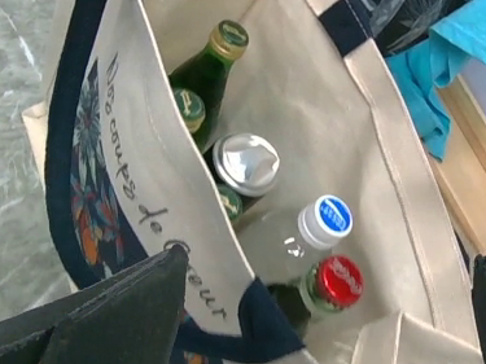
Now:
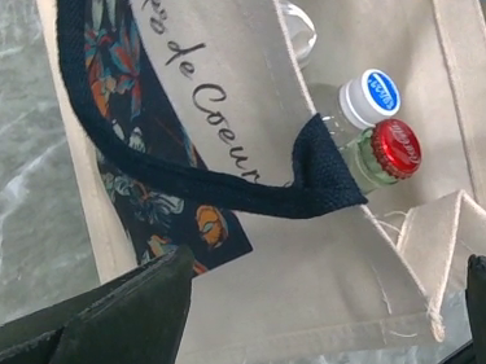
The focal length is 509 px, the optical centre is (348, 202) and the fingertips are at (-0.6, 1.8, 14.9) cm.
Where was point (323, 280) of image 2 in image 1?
out of view
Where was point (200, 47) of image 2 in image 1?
[164, 211]
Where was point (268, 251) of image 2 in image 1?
out of view
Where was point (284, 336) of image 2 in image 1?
out of view
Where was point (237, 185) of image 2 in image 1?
[200, 336]
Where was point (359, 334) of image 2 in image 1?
out of view
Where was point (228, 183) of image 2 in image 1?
[193, 332]
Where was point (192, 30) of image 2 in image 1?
[156, 198]
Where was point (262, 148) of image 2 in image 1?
[224, 292]
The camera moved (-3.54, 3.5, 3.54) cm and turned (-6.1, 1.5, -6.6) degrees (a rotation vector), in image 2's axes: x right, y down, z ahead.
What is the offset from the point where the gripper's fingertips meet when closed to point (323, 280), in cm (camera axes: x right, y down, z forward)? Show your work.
In image 1: out of view, so can't triangulate
Depth by eye ≈ 22.5 cm
Right of the camera = (x − centre x) × depth / focal length = (323 − 348) × 22.5 / 509 = -1.1 cm
Down from the camera = (y − centre y) × depth / focal length = (280 − 202) × 22.5 / 509 = 3.4 cm
Offset = (right, down, depth) − fingertips = (-1.1, 3.4, 22.5) − (-0.6, 1.8, 14.9) = (-0.5, 1.6, 7.6) cm
Between the fingers? no
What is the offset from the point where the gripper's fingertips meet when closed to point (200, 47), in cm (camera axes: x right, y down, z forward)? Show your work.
In image 1: (164, 211)
Lens distortion: small
Without the rotation = (164, 211) rotated by (6.1, -1.5, 6.6) degrees = (151, 134)
Disparity in y = 134 − 47 = 87 px
Pixels from centre = 134 − 202 = -68 px
Depth = (focal length × move down − pixels from centre × move ahead) / disparity = (509 × 3.5 − (-68) × 3.54) / 87 = (1781.5 − (-240.72)) / 87 = 2022.22 / 87 = 23.2 cm
Right of the camera = (x − centre x) × depth / focal length = (200 − 348) × 23.2 / 509 = -6.7 cm
Down from the camera = (y − centre y) × depth / focal length = (47 − 202) × 23.2 / 509 = -7.1 cm
Offset = (right, down, depth) − fingertips = (-6.7, -7.1, 23.2) − (-0.6, 1.8, 14.9) = (-6.1, -8.9, 8.3) cm
Between the fingers? no
